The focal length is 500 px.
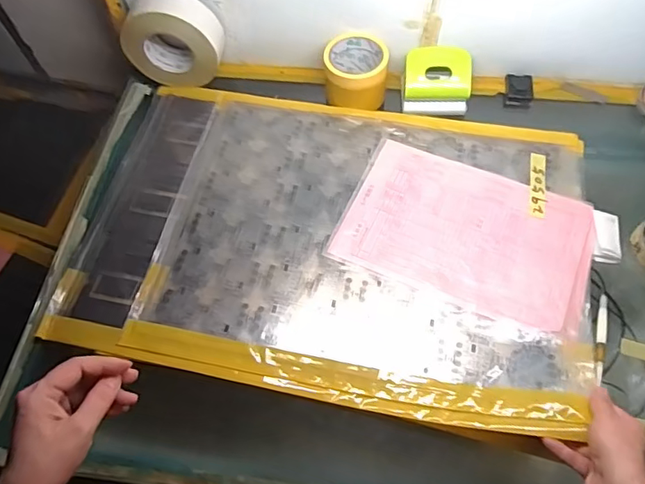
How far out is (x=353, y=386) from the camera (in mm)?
584

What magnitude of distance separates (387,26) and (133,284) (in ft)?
1.75

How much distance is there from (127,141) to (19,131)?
13.87 inches

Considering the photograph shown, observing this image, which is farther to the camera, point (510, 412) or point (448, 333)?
point (448, 333)

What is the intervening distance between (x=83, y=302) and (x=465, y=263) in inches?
19.69

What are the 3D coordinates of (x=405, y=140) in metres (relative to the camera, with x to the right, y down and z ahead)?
(0.125, -0.154, 0.756)

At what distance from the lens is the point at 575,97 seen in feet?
2.59

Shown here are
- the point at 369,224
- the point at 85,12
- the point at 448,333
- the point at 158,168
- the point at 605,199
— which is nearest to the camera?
the point at 448,333

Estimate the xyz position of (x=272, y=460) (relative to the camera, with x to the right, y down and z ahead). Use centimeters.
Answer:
(-7.2, 31.4, 72.1)

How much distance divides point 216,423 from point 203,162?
0.39 metres

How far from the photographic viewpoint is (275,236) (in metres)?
0.68

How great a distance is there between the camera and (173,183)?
75.1cm

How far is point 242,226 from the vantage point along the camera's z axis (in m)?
0.69

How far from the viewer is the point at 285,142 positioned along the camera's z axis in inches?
29.82

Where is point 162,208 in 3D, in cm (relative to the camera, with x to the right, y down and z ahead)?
(-23.1, -4.9, 72.3)

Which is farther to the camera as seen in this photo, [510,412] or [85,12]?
[85,12]

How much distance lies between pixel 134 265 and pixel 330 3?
482mm

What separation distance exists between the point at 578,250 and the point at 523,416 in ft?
0.80

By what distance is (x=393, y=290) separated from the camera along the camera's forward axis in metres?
0.64

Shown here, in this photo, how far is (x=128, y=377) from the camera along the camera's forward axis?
440mm

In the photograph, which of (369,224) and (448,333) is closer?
(448,333)

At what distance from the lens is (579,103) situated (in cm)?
79.3

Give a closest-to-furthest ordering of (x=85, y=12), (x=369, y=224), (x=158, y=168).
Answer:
(x=369, y=224), (x=158, y=168), (x=85, y=12)
